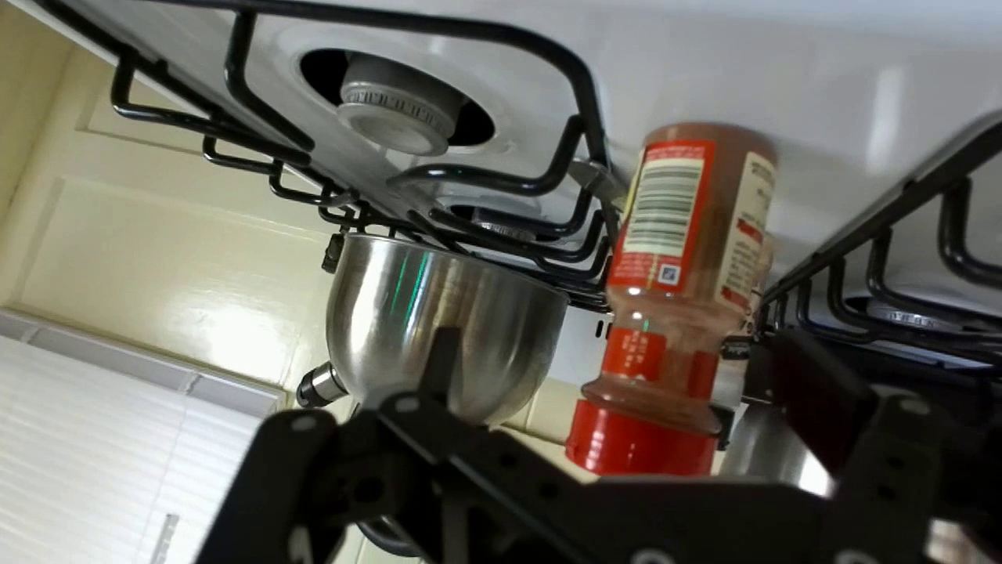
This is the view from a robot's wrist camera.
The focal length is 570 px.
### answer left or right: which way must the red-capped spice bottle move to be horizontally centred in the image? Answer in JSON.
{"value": "left"}

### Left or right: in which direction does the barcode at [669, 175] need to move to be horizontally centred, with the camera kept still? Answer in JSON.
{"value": "left"}

